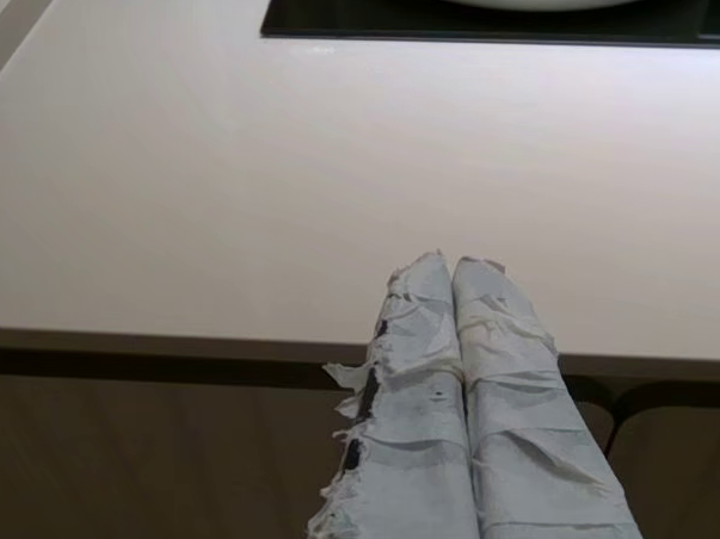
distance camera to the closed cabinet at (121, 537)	19.7 in.
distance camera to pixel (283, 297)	14.5 in.
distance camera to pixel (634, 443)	15.0 in.
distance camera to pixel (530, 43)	20.7 in.
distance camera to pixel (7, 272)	15.1 in.
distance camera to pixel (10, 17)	20.8 in.
